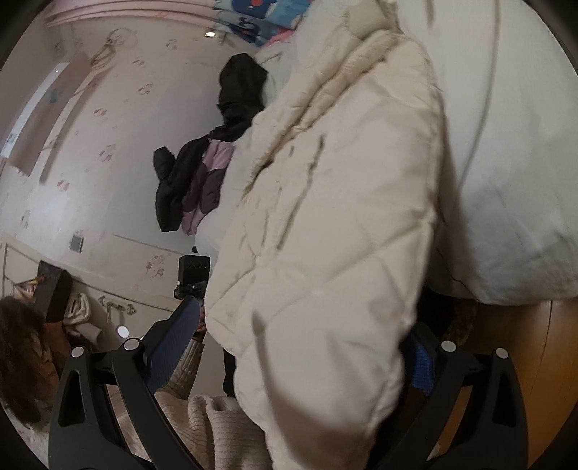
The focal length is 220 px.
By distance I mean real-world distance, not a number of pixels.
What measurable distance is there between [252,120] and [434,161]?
981 mm

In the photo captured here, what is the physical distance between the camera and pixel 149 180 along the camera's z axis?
104.6cm

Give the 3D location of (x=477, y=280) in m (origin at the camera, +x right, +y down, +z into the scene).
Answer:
(0.138, 0.032, 0.118)

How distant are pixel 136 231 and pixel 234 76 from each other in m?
0.942

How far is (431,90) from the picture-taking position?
0.101 metres

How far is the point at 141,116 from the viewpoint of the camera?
1.043 metres

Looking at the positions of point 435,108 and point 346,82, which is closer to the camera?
point 435,108

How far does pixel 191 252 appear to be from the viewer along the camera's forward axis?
1107 millimetres

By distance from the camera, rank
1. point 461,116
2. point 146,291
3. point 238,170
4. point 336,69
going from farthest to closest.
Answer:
point 146,291, point 238,170, point 336,69, point 461,116

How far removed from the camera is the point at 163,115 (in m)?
1.110

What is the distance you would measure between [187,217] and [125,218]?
472 mm

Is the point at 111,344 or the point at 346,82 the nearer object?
the point at 346,82

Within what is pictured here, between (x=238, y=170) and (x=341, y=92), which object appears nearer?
(x=341, y=92)

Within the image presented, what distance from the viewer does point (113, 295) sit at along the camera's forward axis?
2.871ft

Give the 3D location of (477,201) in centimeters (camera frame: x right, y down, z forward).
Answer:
(11.4, -2.2, 9.9)

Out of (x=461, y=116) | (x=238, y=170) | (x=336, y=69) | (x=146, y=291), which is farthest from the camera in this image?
(x=146, y=291)

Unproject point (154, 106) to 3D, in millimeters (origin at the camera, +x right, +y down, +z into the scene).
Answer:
(-889, -859, 1085)

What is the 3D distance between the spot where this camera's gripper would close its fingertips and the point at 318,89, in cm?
26.9

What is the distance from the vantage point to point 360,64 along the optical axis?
0.188 meters

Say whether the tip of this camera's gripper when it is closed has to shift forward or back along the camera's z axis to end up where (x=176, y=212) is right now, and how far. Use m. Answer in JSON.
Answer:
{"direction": "forward", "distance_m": 0.682}

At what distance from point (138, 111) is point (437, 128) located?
5.299ft

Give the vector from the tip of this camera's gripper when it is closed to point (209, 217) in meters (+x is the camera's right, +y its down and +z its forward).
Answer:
(-0.310, -0.112, 0.693)

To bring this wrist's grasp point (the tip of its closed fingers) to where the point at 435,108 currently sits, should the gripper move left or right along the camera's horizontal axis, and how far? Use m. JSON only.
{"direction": "right", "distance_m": 0.088}

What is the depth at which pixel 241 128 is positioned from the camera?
918mm

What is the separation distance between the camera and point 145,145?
104.9cm

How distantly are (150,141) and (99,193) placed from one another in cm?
43.4

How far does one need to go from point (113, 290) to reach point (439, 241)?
4.276 ft
